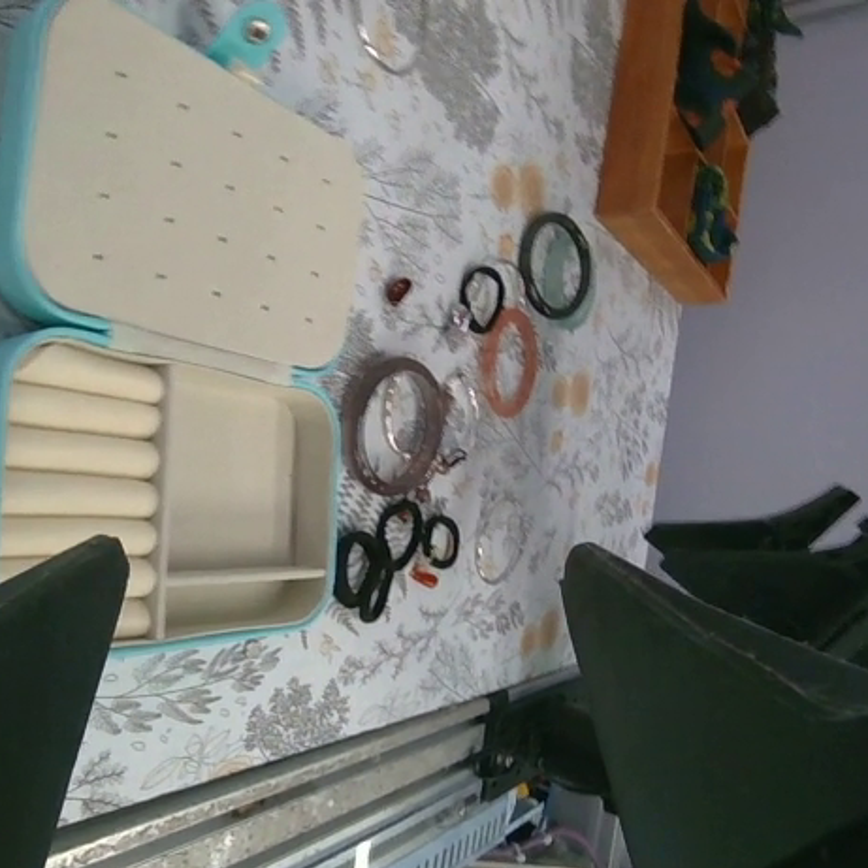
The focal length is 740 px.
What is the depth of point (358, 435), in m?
0.390
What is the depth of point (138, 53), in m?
0.246
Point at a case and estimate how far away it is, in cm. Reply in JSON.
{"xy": [174, 217], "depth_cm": 26.4}
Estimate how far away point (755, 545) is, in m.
0.442
